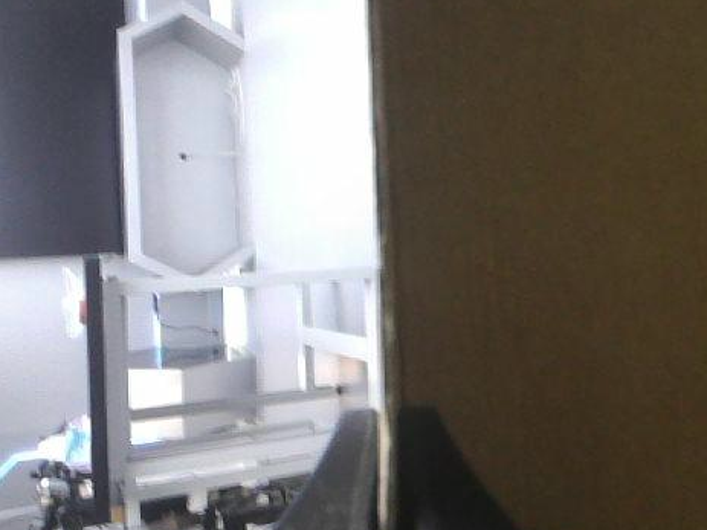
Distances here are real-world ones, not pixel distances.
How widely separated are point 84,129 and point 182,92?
0.701 metres

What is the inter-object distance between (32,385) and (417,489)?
18.156ft

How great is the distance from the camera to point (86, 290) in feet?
7.820

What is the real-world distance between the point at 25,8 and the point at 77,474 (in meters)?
3.710

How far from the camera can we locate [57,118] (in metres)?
5.224

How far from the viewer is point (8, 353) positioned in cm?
509.9

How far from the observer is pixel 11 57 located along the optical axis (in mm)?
5149

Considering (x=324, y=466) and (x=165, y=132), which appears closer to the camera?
(x=324, y=466)

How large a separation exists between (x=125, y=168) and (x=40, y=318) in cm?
114.9

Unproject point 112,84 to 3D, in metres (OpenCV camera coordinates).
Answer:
(-1.647, -1.236, 5.273)

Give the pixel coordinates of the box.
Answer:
(619, 242)

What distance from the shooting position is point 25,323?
509.8cm

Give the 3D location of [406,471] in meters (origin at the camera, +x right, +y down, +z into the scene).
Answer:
(0.007, 0.026, 0.096)

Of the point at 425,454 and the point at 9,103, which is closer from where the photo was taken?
the point at 425,454

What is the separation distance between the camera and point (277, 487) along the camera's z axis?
326.0cm

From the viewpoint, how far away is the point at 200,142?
5.406m

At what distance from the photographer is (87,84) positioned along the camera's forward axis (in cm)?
524.6
